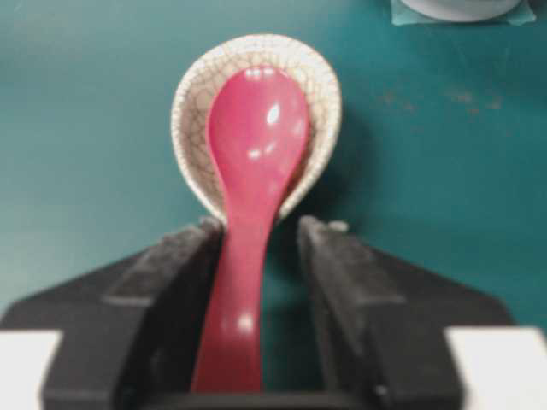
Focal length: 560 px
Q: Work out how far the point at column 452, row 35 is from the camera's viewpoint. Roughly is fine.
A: 10 inches.
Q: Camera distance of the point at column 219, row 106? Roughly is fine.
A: 8 inches.
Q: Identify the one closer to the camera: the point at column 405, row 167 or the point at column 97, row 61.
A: The point at column 405, row 167.
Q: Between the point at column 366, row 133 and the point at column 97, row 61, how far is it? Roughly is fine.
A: 5 inches.
